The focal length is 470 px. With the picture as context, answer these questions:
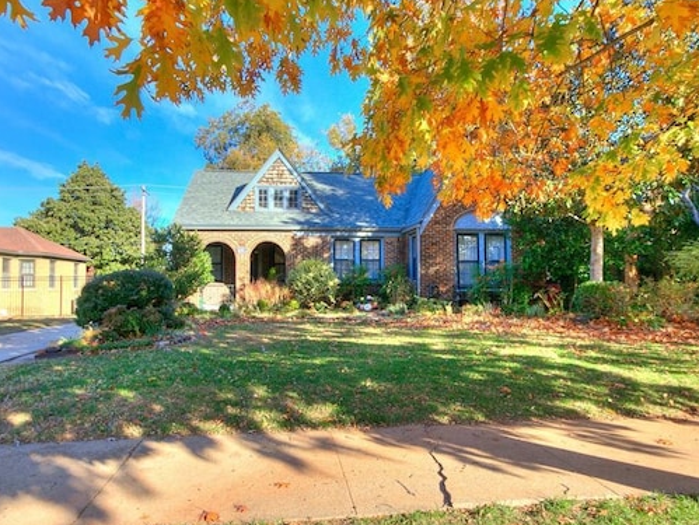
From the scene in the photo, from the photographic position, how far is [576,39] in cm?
439

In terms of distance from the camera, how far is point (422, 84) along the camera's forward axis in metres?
3.77

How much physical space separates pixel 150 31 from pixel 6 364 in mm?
7338

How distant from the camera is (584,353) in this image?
8213 millimetres

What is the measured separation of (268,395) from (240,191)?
54.8ft

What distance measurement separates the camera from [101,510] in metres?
3.09

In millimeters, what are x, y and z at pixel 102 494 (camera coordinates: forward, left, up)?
(3281, 1758, -1656)

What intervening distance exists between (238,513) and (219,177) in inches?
817

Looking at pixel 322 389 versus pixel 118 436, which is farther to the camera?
pixel 322 389

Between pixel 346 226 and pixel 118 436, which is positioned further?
pixel 346 226

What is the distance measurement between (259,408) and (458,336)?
6117mm

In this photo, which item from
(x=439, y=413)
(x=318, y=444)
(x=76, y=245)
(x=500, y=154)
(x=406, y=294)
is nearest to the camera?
(x=318, y=444)

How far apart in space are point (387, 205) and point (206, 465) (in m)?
3.40

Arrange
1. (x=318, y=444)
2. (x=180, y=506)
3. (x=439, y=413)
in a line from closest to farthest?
(x=180, y=506), (x=318, y=444), (x=439, y=413)

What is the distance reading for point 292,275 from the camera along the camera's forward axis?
17.2m

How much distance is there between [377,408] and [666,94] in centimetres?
455

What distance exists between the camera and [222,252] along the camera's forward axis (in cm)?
2135

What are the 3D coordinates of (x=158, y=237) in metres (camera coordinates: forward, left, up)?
(17.61, 7.26, 0.95)

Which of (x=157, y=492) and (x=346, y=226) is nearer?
(x=157, y=492)

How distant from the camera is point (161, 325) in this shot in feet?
32.2

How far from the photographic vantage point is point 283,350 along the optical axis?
802 cm

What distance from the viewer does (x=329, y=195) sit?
70.0ft

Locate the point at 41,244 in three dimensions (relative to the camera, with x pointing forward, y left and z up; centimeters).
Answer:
(2614, 1757, 103)
